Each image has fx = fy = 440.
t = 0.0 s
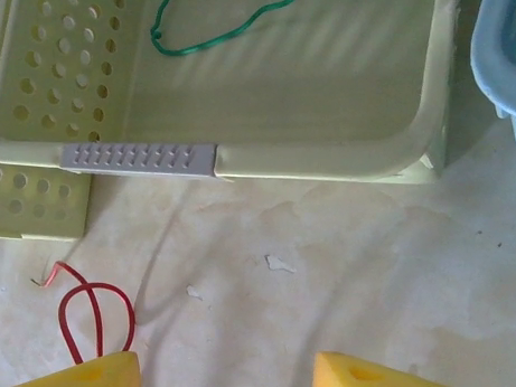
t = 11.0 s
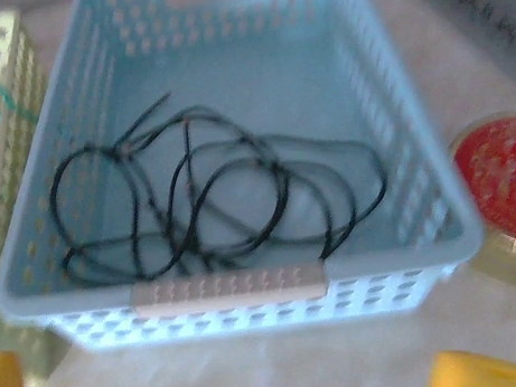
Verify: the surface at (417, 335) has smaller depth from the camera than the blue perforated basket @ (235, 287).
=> nope
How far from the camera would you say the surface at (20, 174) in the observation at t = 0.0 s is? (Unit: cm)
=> 23.5
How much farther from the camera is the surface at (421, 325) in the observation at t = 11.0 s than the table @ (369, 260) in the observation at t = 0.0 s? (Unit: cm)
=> 4.7
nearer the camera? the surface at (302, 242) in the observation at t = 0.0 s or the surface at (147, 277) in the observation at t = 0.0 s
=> surface at (302, 242) in the observation at t = 0.0 s
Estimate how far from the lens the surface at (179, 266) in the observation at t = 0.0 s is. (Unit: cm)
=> 24.2
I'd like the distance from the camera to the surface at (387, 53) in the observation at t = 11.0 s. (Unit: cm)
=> 25.3
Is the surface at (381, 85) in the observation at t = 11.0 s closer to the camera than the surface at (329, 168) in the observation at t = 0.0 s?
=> nope
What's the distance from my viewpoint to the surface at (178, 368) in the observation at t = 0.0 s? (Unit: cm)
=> 22.9
